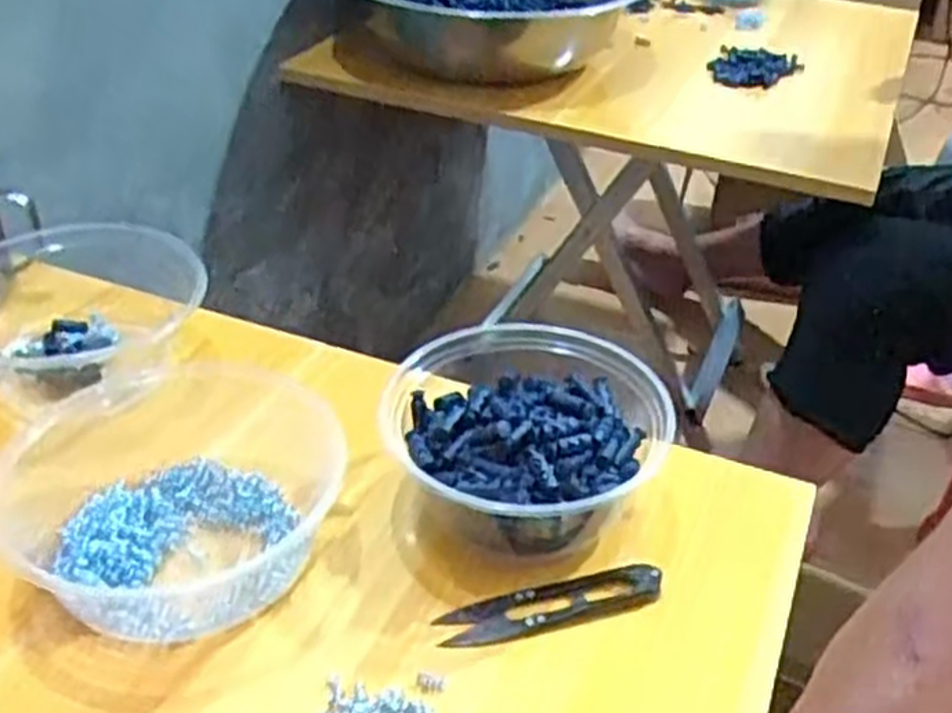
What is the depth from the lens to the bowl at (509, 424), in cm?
46.9
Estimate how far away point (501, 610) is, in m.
0.429
